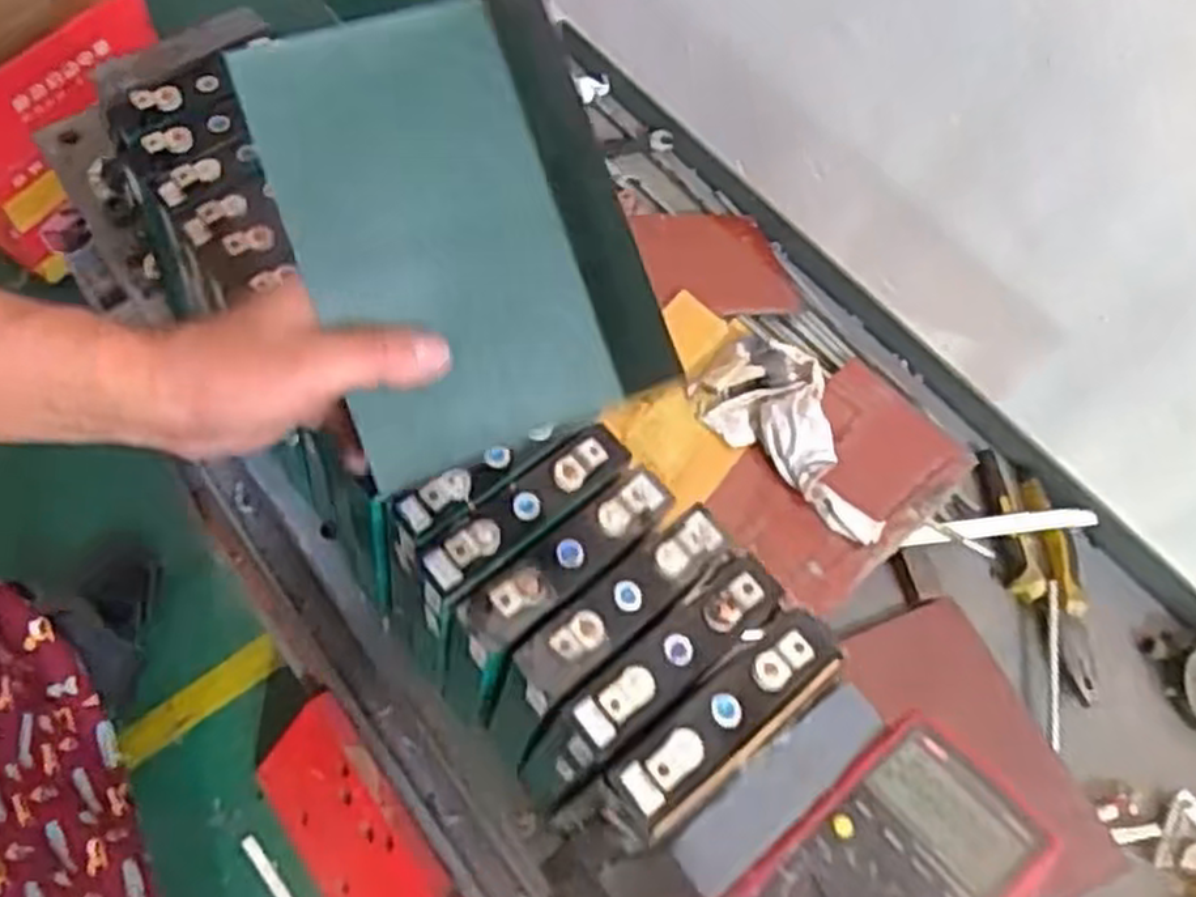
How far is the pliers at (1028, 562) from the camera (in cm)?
83.7
